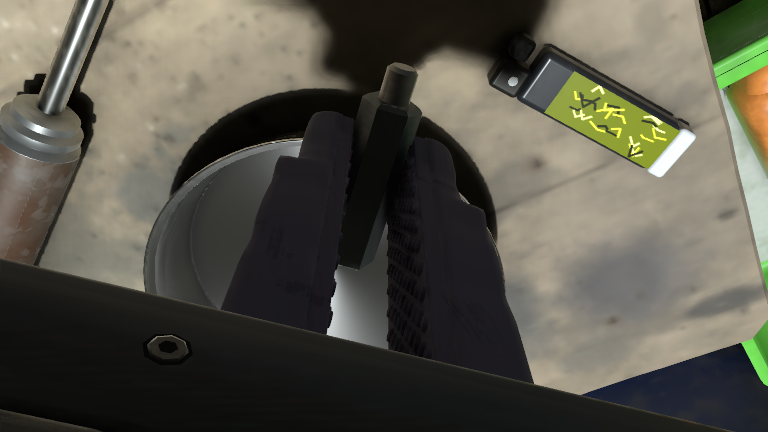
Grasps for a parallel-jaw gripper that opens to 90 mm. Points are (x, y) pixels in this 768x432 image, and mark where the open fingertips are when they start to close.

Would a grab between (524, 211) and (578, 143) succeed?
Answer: No

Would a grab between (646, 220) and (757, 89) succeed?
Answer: No

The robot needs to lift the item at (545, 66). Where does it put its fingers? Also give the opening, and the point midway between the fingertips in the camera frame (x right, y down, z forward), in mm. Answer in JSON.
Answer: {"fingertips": [[556, 146], [627, 53]], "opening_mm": 46, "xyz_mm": [83, -46, 274]}

